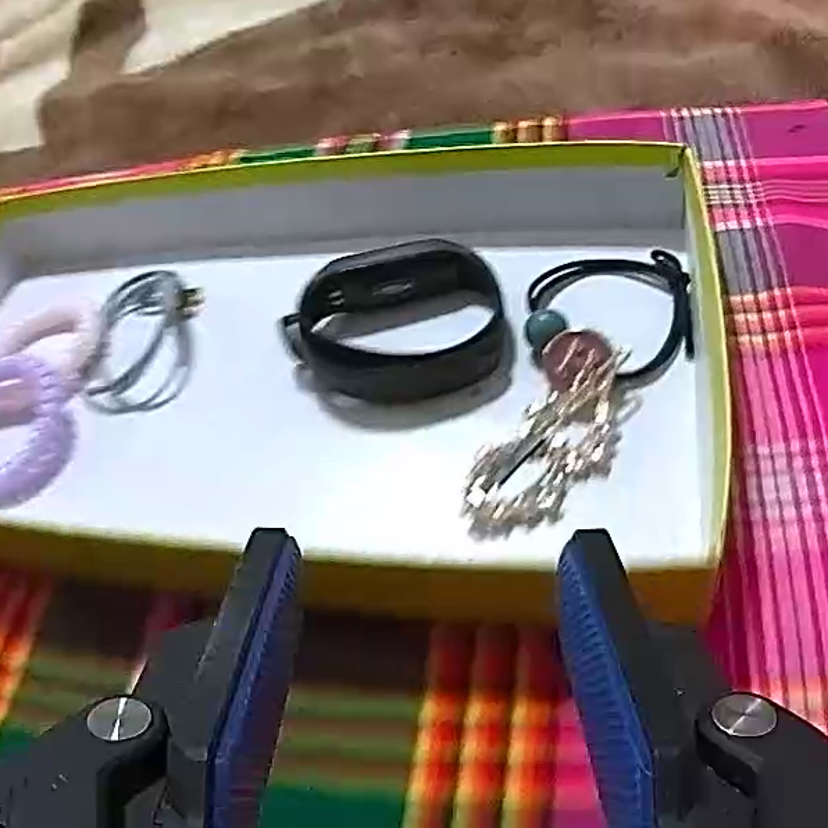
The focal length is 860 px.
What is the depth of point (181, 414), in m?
0.262
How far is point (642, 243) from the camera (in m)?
0.277
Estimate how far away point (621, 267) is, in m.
0.269
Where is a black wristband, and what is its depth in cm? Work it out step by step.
Position in the image: (402, 277)
Endpoints: (290, 349), (502, 302)
Apparent size = sqrt((502 - 290)^2 + (349 - 302)^2) = 217 px
True size: about 6.8 cm
Depth = focal length * true size / apparent size = 860 * 6.8 / 217 = 26.9 cm
